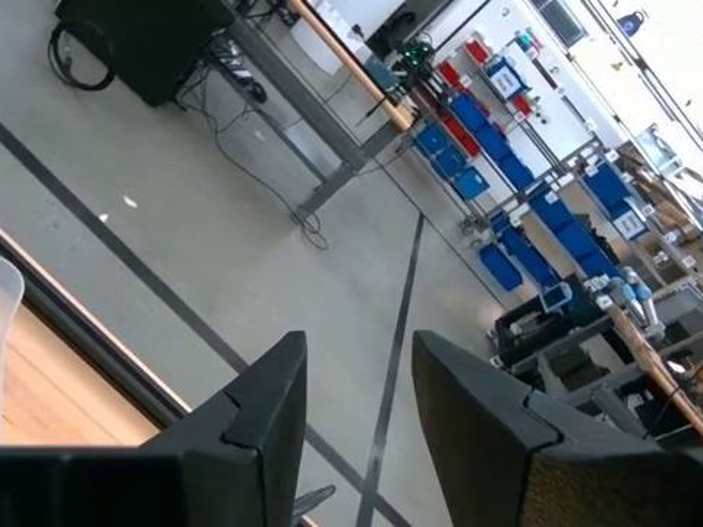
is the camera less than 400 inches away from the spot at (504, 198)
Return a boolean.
true
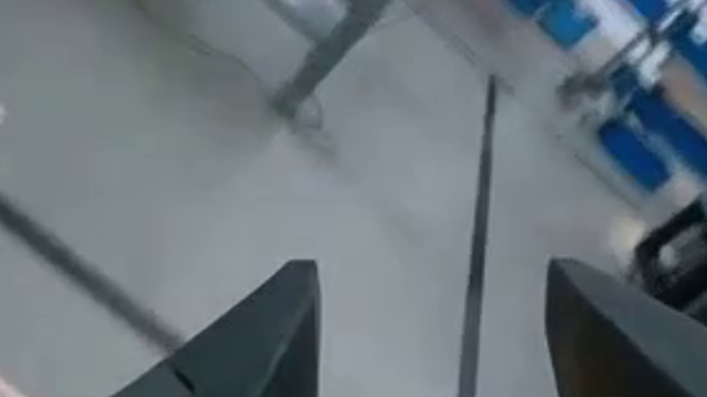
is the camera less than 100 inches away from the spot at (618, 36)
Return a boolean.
false
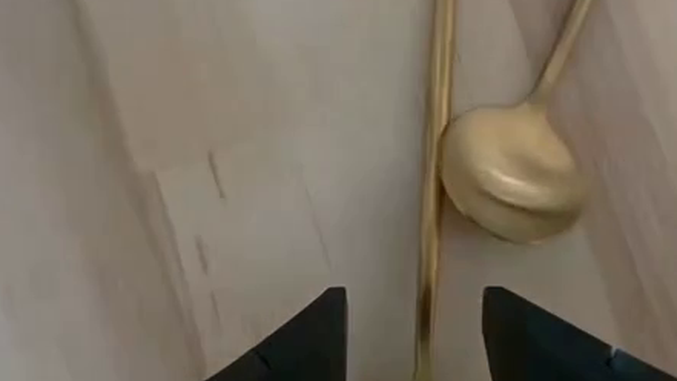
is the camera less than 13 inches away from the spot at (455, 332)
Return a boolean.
true
